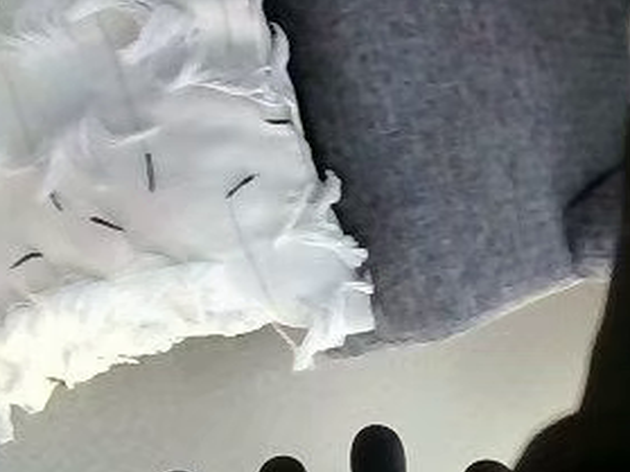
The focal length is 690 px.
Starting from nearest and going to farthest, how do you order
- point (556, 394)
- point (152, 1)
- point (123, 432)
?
point (152, 1), point (123, 432), point (556, 394)

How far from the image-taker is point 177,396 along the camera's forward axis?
756 millimetres

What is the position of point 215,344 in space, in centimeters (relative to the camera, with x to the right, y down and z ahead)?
(-11.6, 12.6, 80.1)

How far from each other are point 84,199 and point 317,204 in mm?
158

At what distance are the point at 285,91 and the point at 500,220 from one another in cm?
19.6

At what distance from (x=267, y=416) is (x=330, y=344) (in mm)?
380

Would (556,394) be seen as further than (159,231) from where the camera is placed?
Yes

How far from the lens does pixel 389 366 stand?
97.2cm

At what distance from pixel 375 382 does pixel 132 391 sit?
14.06 inches

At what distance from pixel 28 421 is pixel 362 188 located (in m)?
0.402

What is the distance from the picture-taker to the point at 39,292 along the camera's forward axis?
0.530 meters

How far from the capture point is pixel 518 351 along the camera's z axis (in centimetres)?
117.6

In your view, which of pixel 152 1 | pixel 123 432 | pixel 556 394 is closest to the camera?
pixel 152 1

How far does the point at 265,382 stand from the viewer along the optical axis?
0.829 m

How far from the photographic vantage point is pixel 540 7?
2.147 ft

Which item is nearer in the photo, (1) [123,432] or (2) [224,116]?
(2) [224,116]

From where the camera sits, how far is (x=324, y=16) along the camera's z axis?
0.527m

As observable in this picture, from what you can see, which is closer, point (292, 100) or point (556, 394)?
point (292, 100)

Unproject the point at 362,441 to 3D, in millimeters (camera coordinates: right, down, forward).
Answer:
(10, 46, 151)

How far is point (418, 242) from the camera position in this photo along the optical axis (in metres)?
0.508

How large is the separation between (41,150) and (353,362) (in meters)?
0.553

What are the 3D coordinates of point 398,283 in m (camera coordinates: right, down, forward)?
(0.061, 0.035, 0.510)

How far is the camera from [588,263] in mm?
611
